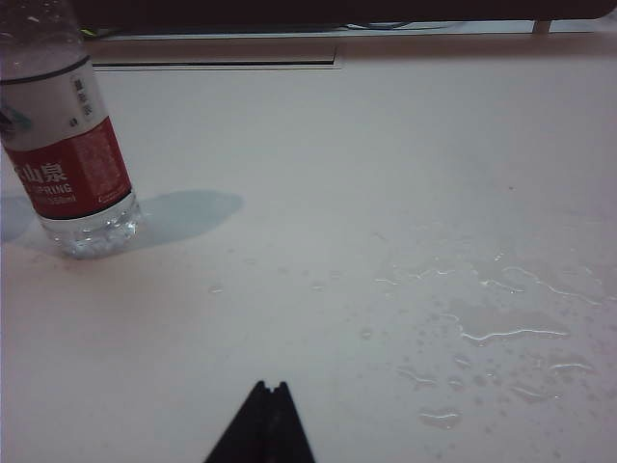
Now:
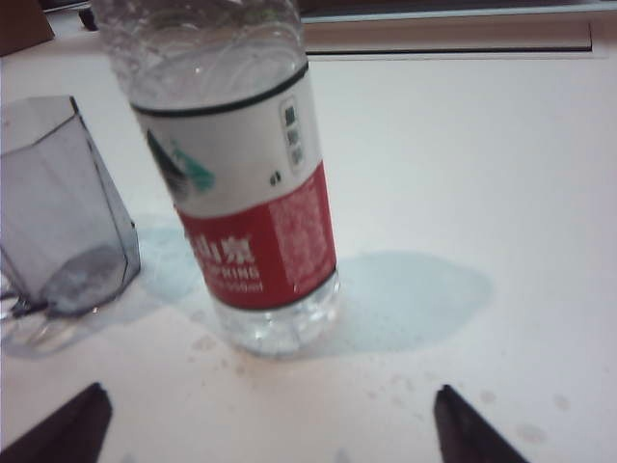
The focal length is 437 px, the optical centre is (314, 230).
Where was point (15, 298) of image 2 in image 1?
out of view
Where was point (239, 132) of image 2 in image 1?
[45, 93]
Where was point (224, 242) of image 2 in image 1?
[43, 167]
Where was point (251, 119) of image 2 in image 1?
[52, 85]
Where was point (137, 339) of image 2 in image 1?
out of view
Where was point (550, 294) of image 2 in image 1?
[274, 202]
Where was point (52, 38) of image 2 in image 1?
out of view
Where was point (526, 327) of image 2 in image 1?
[257, 219]
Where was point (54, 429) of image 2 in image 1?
on the gripper
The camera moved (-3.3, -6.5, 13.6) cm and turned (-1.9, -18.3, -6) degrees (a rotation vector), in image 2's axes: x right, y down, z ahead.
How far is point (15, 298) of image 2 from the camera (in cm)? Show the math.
In image 1: out of view, so can't triangulate
Depth by eye: about 26.0 cm
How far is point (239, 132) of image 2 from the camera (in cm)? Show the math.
In image 1: (45, 93)
Lens distortion: small
With the camera's turn undone = (45, 93) rotated by (1.9, 18.3, 6) degrees = (223, 77)
Disparity in y = 77 - 132 = -55 px
Pixels from centre = 77 - 230 = -153 px
Depth = (focal length * move down - pixels from centre * move ahead) / disparity = (437 * (-6.5) - (-153) * 13.6) / (-55) = (-2840.5 - (-2080.8)) / (-55) = -759.7 / (-55) = 13.8 cm
